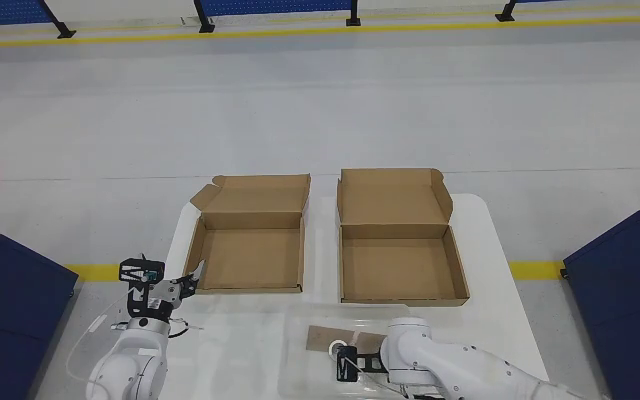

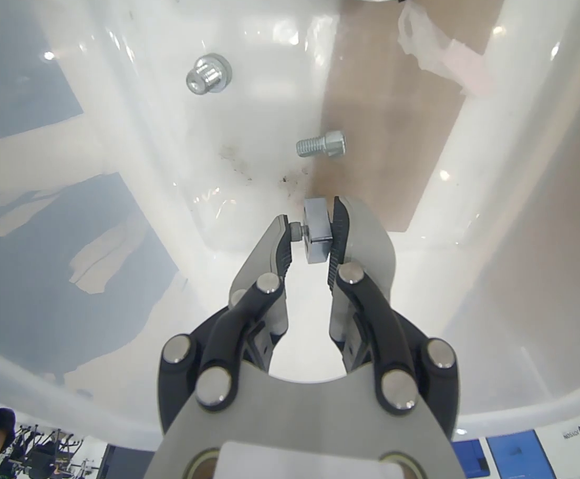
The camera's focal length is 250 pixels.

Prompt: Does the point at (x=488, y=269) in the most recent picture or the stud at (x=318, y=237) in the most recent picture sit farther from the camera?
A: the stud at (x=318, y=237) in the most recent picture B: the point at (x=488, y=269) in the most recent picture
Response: B

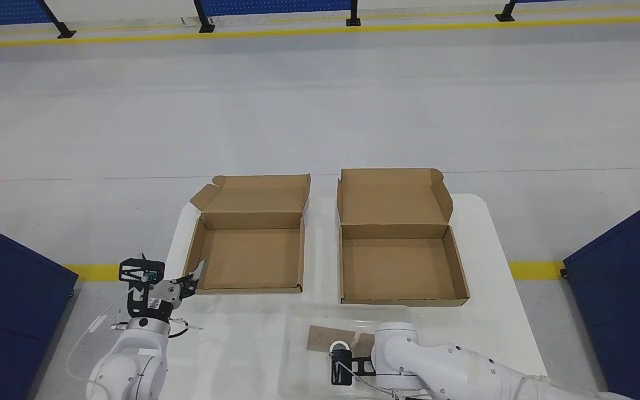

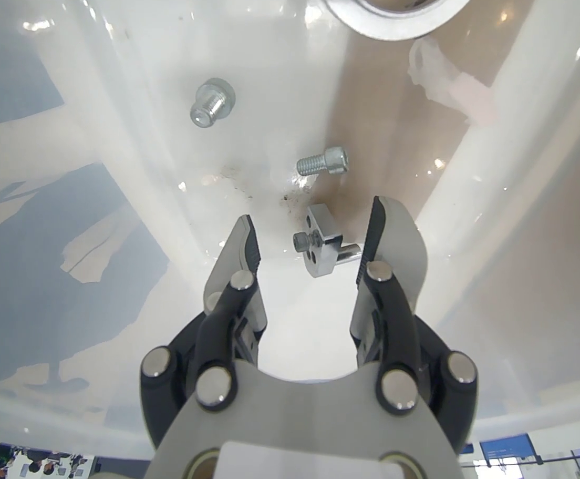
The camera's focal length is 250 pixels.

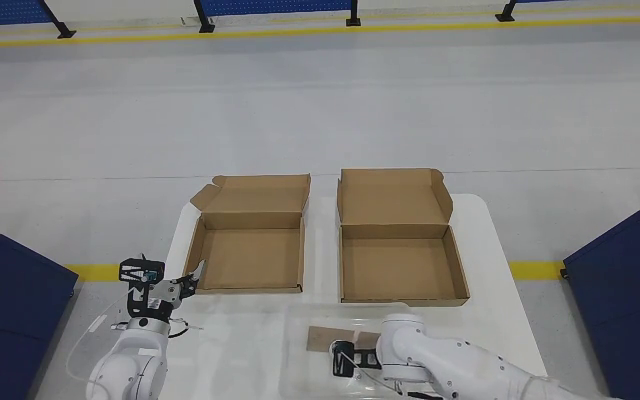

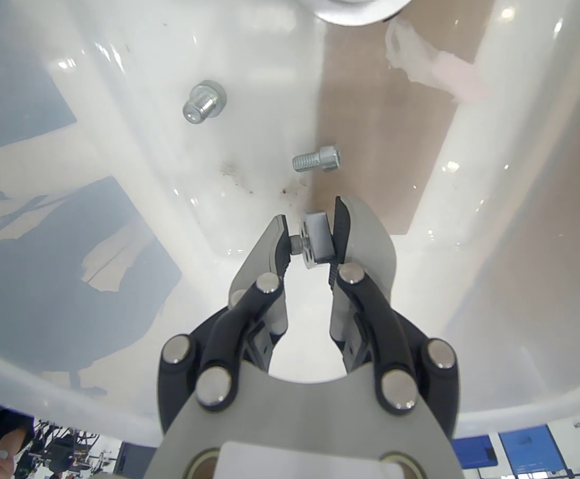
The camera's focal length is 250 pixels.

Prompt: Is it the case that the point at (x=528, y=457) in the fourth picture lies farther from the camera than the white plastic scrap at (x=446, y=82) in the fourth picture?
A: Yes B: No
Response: A

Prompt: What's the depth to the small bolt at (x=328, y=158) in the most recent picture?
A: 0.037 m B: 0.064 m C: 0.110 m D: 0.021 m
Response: C

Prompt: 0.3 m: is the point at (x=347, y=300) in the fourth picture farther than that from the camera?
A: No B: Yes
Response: A

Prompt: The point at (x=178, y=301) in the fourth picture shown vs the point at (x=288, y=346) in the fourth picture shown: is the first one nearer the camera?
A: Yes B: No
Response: A

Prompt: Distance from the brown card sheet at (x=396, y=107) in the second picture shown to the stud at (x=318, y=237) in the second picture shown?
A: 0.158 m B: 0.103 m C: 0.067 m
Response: C

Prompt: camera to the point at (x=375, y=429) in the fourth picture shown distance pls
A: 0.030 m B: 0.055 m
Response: B

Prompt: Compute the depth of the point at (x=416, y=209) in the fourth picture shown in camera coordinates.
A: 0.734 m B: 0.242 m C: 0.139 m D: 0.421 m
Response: C

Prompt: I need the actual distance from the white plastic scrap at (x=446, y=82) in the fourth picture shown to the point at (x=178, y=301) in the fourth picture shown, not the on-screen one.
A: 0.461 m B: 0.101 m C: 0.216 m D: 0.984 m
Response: C

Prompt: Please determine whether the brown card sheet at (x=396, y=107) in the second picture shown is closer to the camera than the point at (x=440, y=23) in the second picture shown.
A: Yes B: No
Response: B

